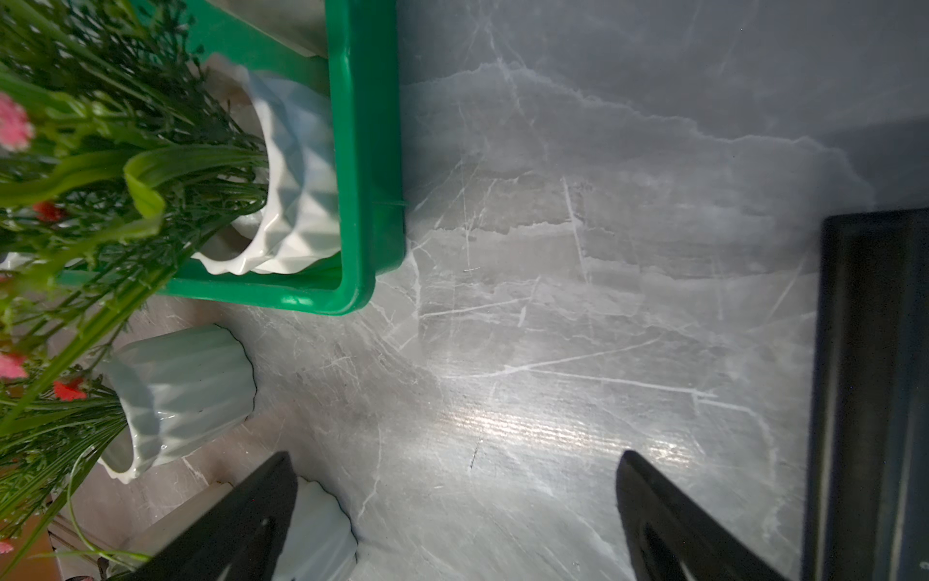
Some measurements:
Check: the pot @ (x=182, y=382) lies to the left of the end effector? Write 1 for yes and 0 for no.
1

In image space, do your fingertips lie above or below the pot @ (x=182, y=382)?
Below.

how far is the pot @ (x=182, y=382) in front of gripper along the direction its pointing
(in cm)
11.8 cm.

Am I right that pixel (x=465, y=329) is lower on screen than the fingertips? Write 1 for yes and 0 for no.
0.

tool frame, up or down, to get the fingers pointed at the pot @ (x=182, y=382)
Down.

